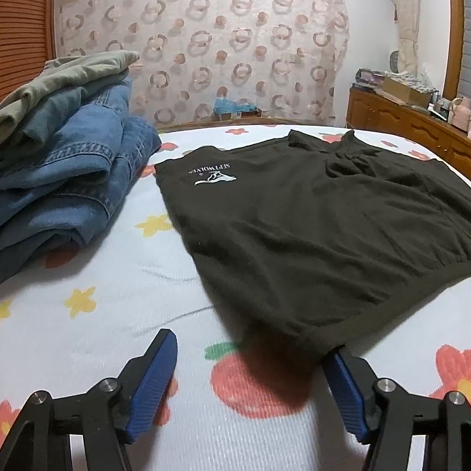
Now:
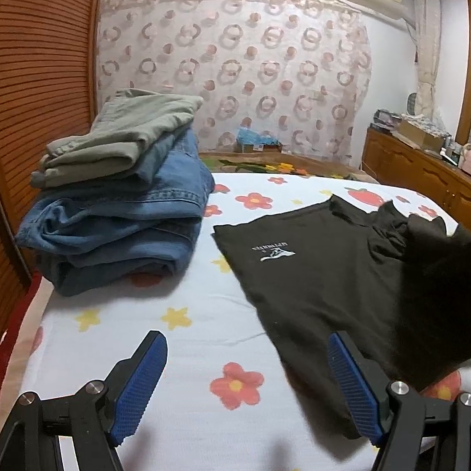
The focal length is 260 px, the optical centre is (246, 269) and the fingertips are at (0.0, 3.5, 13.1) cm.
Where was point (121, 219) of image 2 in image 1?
[18, 190]
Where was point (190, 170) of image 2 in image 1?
[101, 121]
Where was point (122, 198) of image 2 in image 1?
[22, 167]
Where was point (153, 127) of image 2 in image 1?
[45, 79]
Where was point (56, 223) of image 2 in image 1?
out of view
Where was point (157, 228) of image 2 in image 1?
[58, 193]
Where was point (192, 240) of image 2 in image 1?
[105, 202]
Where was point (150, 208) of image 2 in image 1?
[46, 171]
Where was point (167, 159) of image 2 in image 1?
[75, 114]
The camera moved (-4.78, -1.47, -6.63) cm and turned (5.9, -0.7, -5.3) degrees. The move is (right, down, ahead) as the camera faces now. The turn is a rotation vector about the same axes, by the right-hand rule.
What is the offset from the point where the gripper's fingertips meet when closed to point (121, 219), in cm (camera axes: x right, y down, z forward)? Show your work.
In image 1: (18, 190)
Lens distortion: too large to triangulate
Depth by eye ≈ 19.7 cm
Right of the camera ≈ -10.6 cm
Down from the camera ≈ -4.2 cm
Offset = (right, down, depth) − fingertips = (-10.6, -4.2, 19.7) − (0.0, 3.5, 13.1) = (-10.6, -7.7, 6.6) cm
Between the fingers? no
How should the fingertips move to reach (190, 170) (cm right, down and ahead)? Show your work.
In image 1: (101, 121)
Lens distortion: too large to triangulate
Depth by eye ≈ 23.8 cm
Right of the camera ≈ -5.6 cm
Down from the camera ≈ -9.7 cm
Offset = (right, down, depth) − fingertips = (-5.6, -9.7, 23.8) − (0.0, 3.5, 13.1) = (-5.6, -13.2, 10.7) cm
Between the fingers? no
